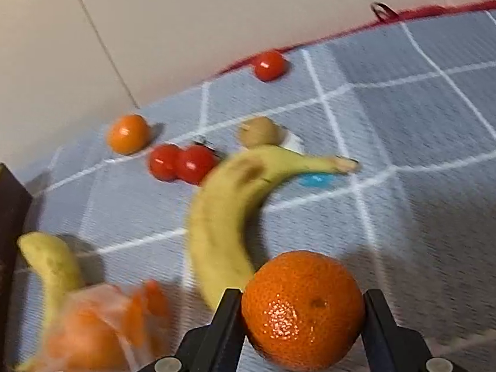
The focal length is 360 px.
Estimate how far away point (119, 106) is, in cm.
39.5
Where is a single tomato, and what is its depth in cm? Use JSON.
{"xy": [269, 65], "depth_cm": 31.2}
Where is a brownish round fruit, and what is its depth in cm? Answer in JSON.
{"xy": [260, 132], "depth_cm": 23.9}
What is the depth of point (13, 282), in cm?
23.2
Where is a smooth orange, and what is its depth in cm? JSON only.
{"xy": [304, 314], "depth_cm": 10.0}
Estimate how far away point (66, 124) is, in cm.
39.2
